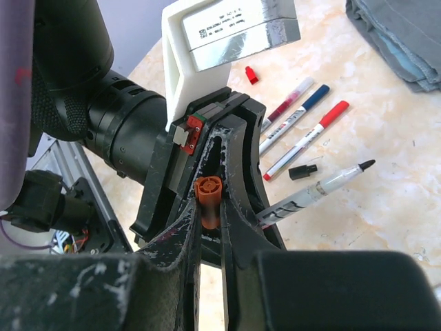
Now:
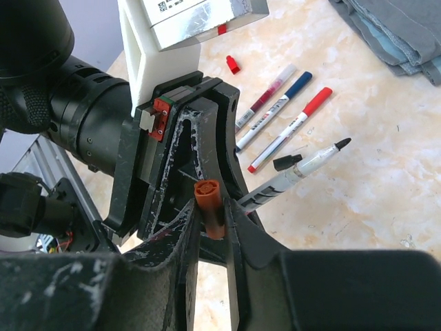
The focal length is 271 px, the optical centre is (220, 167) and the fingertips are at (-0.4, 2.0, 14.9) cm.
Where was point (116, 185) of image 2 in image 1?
[145, 193]
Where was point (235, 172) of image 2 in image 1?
[257, 185]
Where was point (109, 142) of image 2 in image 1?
[142, 152]
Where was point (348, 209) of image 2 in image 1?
[361, 221]
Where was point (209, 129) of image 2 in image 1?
[237, 145]
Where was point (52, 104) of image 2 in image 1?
[90, 114]
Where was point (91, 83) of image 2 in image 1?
[127, 96]
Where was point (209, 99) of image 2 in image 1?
[239, 116]
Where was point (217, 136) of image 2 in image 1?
[243, 151]
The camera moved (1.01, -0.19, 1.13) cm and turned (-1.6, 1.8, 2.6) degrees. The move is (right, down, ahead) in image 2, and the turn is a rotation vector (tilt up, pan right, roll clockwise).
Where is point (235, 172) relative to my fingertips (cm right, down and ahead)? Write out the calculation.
Match in image 1: (257, 185)
Lens distortion: small
Corrected for the turn = (257, 185) rotated by (1.6, -1.8, -2.6) degrees = (249, 176)
Shift in x = 249 - 235 = 14 px
Pixels from centre = 249 - 220 = 29 px
Depth = (focal length * move right - pixels from centre * move ahead) / shift = (271 * 1.01 - 29 * 1.13) / 14 = (273.71 - 32.77) / 14 = 240.94 / 14 = 17.2 cm
Right of the camera = (x - centre x) * depth / focal length = (235 - 220) * 17.2 / 271 = 1.0 cm
Down from the camera = (y - centre y) * depth / focal length = (172 - 167) * 17.2 / 271 = 0.3 cm
From the fingertips = (right, down, depth) - fingertips = (1.0, 0.3, 17.2) - (-0.4, 2.0, 14.9) = (1.4, -1.7, 2.3) cm
Between the fingers? no
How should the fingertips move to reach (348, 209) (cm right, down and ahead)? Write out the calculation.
Match in image 1: (361, 221)
Lens distortion: small
Corrected for the turn = (361, 221) rotated by (1.6, -1.8, -2.6) degrees = (352, 206)
Shift in x = 352 - 348 = 4 px, too small to triangulate
Estimated depth ~ 28.2 cm
Right of the camera = (x - centre x) * depth / focal length = (348 - 220) * 28.2 / 271 = 13.3 cm
Down from the camera = (y - centre y) * depth / focal length = (209 - 167) * 28.2 / 271 = 4.4 cm
From the fingertips = (right, down, depth) - fingertips = (13.3, 4.4, 28.2) - (-0.4, 2.0, 14.9) = (13.7, 2.4, 13.3) cm
Between the fingers? no
